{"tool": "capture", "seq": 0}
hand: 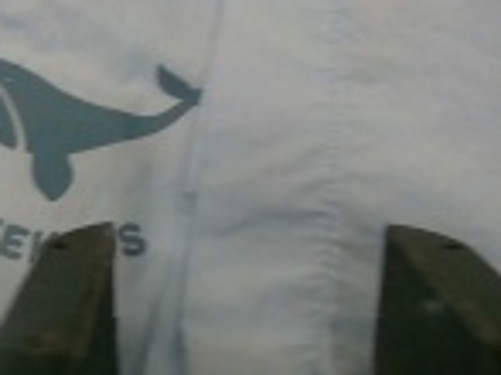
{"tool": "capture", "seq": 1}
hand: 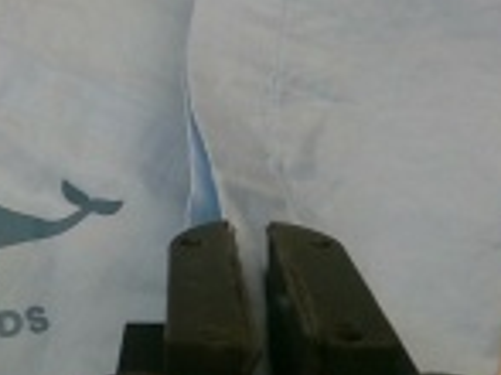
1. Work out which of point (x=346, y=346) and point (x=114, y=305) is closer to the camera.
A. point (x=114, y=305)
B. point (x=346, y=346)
B
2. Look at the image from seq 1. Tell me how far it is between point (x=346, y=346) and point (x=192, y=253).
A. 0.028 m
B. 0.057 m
A
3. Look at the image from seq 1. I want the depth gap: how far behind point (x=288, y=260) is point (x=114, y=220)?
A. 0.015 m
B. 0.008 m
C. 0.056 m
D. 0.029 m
C
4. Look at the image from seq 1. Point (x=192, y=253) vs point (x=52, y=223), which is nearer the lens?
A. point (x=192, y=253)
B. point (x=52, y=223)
A
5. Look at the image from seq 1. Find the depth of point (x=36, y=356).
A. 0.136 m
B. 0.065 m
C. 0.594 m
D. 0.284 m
A
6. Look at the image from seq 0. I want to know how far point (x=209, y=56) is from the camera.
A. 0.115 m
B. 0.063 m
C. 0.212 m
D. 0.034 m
A
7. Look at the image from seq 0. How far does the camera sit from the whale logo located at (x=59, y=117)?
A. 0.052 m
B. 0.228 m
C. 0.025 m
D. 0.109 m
D
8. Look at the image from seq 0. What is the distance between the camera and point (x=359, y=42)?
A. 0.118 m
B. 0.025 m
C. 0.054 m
A
